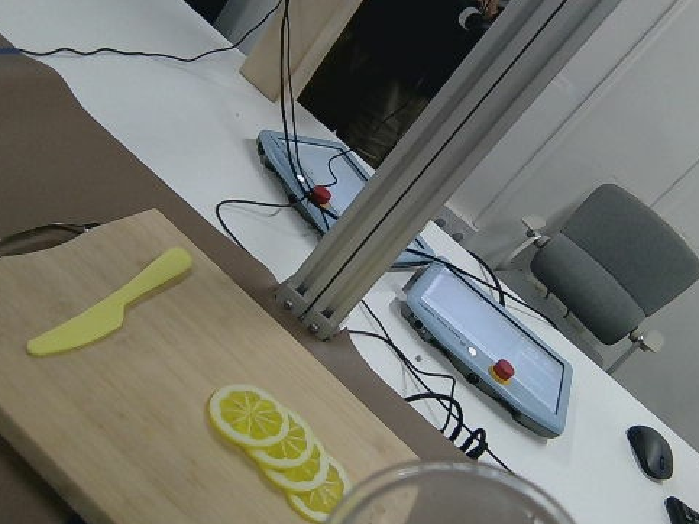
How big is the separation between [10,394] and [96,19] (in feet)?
2.799

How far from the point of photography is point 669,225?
214.7 cm

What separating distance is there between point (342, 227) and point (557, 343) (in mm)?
779

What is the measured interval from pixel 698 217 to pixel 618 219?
11.99 inches

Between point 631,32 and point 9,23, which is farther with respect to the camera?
point 631,32

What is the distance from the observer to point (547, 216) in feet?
8.001

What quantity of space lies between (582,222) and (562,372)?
130.4 cm

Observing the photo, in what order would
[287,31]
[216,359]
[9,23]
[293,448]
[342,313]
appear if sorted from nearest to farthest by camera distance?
[293,448] → [216,359] → [342,313] → [9,23] → [287,31]

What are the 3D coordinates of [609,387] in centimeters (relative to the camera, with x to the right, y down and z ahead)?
(48.6, 23.4, 123.1)

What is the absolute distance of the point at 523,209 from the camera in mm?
2466

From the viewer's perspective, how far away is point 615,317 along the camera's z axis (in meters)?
2.161

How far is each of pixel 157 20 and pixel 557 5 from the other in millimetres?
934

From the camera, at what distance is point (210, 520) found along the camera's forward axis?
414 mm

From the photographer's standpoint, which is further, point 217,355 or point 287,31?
point 287,31

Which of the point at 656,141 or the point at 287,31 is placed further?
the point at 656,141

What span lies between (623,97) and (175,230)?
201.6 centimetres

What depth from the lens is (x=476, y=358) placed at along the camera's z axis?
0.950m

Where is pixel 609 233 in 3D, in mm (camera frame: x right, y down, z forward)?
(880, -95, 2218)

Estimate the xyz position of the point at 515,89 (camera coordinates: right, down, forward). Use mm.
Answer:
(126, -131, 497)

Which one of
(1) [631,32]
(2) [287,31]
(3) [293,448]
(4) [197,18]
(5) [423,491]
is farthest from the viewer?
(1) [631,32]

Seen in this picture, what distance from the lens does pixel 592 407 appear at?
112.6cm

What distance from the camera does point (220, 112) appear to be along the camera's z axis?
110.6cm

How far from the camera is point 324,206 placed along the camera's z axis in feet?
3.302
